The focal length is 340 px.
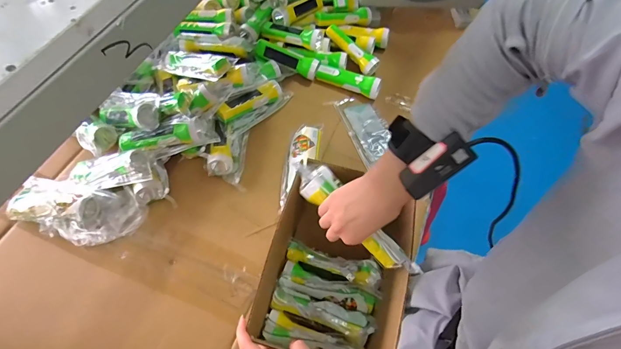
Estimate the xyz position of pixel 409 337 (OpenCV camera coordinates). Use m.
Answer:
(0.118, 0.194, 0.406)

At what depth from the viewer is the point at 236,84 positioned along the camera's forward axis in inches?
30.29

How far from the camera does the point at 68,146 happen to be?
751mm

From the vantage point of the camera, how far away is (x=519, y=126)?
0.354 meters

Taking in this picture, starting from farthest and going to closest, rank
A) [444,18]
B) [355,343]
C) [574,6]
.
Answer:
[444,18]
[355,343]
[574,6]

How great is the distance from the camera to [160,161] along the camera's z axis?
2.399 feet

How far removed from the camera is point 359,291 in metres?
0.585

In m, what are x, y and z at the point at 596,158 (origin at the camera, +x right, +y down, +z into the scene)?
(0.214, -0.012, 0.255)

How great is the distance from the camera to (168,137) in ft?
2.368

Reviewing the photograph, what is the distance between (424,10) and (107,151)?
99.4 cm

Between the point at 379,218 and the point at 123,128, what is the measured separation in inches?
24.33

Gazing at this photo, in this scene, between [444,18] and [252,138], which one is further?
[444,18]

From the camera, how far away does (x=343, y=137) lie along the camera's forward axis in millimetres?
823

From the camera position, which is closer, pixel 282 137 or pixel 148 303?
pixel 148 303

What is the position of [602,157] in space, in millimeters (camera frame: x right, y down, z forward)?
(213, -13, 249)

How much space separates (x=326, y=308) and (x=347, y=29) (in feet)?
2.469

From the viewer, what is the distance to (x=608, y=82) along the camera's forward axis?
0.222 m

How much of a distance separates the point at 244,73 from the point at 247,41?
5.26 inches

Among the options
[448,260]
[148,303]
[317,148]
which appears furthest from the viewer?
[317,148]

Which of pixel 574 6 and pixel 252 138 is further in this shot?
pixel 252 138

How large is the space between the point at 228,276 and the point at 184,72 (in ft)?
1.538

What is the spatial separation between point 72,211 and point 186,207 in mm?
209

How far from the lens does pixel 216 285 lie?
2.083ft
